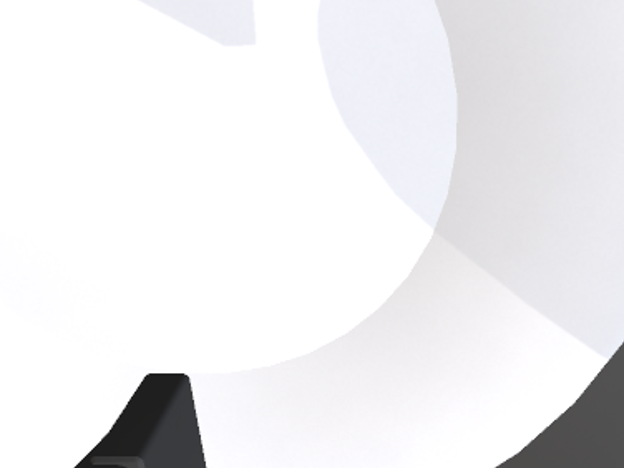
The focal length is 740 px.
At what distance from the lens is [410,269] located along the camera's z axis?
15.9 centimetres

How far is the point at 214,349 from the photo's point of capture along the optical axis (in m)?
0.174

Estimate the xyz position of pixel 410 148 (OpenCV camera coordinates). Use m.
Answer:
(0.020, -0.017, 0.149)

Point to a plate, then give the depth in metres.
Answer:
(249,165), 0.156 metres

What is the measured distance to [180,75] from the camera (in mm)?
150

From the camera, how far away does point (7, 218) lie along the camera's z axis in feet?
0.551

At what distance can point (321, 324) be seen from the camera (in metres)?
0.168

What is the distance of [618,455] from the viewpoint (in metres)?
0.176

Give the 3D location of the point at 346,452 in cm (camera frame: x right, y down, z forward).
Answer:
(0.8, 5.2, 17.1)

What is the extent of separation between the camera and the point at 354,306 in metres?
0.165

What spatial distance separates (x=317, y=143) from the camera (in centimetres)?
15.2
